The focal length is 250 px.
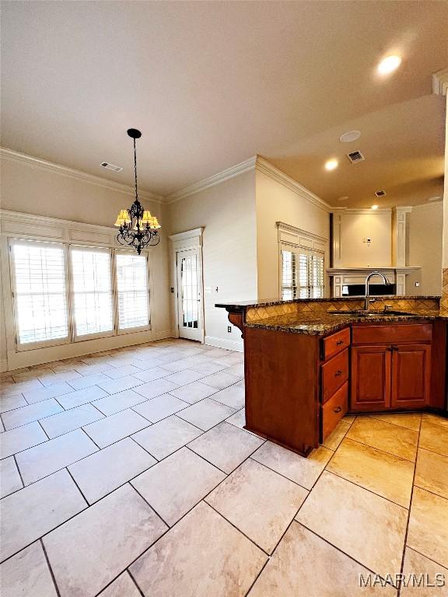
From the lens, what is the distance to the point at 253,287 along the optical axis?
4.39 metres

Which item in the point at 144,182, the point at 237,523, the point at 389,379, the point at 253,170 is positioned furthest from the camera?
the point at 144,182

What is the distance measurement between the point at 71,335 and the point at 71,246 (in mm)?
1643

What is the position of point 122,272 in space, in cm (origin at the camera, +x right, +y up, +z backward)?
(-219, 56, -532)

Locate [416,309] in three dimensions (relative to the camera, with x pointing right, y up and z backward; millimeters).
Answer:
(2187, -128, -2795)

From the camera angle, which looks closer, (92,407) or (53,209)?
(92,407)

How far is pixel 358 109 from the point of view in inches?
122

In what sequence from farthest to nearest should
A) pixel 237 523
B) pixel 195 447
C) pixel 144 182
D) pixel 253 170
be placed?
pixel 144 182, pixel 253 170, pixel 195 447, pixel 237 523

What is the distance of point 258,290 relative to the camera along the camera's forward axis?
14.4 feet

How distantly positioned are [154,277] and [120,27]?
14.1ft

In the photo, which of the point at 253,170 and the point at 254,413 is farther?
the point at 253,170

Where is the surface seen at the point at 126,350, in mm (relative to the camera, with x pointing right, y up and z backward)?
(-1982, -1066, -4996)

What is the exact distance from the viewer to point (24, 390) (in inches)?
123

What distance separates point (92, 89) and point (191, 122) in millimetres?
1173

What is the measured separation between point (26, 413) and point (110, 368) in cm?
143

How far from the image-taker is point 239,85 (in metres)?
2.68

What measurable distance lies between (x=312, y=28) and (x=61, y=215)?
4481 millimetres

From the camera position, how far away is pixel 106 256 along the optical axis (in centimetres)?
505

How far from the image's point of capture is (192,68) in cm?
244

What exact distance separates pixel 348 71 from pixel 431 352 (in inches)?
115

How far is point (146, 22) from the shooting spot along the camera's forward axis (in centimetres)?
201

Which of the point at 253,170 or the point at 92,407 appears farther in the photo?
the point at 253,170

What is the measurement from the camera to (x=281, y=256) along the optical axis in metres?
5.00
